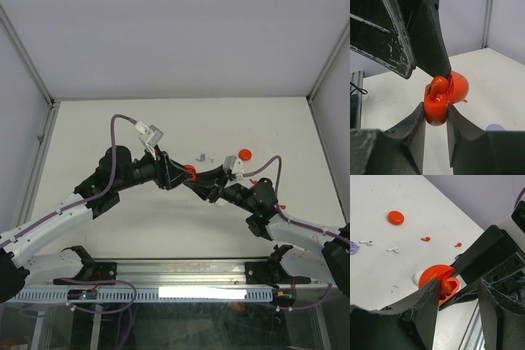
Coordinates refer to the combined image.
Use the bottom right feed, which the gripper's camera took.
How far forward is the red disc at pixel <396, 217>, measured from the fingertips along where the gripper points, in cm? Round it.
32cm.
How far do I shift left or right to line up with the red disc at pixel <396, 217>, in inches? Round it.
Left: 8in.
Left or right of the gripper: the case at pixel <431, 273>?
Left.
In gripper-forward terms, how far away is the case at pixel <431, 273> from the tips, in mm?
8mm.
